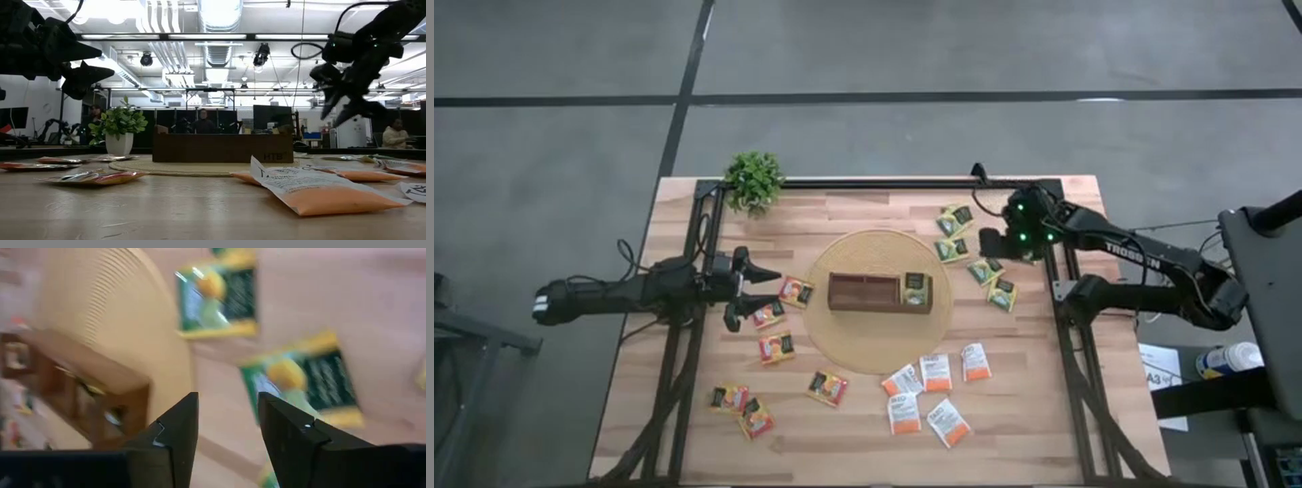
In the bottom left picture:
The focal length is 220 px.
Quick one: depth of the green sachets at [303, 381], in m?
About 0.16m.
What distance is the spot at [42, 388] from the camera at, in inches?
About 12in.
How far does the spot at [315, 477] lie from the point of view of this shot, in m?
About 0.06m.
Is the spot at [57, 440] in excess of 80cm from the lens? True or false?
False.
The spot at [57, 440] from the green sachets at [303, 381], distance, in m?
About 0.45m.
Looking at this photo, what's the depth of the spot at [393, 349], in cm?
About 13cm.
